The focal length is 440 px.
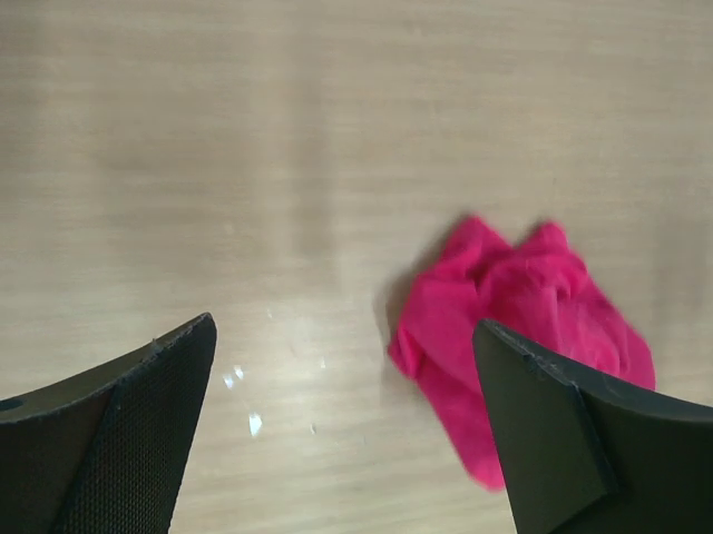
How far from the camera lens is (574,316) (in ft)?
1.12

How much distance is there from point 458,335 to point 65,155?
29.9 centimetres

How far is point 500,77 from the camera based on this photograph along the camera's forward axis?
0.36m

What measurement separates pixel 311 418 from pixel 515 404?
0.27 m

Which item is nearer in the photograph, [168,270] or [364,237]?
[168,270]

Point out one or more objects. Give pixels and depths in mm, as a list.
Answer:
- magenta t-shirt (524, 323): 307 mm

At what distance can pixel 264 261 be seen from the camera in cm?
33.4

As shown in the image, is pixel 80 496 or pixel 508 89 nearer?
pixel 80 496

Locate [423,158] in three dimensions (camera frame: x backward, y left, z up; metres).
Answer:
(-0.355, -0.054, 0.090)

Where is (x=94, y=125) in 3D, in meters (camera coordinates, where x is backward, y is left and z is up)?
(-0.298, 0.181, 0.100)

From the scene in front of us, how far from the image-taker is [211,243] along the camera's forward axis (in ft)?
1.06

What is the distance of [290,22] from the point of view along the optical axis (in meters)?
0.32

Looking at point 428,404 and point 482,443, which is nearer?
point 482,443

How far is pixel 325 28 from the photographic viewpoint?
1.073 ft

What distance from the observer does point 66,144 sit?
0.30 m

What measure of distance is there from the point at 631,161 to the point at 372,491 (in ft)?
1.24

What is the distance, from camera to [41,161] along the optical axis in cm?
29.3

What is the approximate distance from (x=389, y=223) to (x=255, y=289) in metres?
0.12
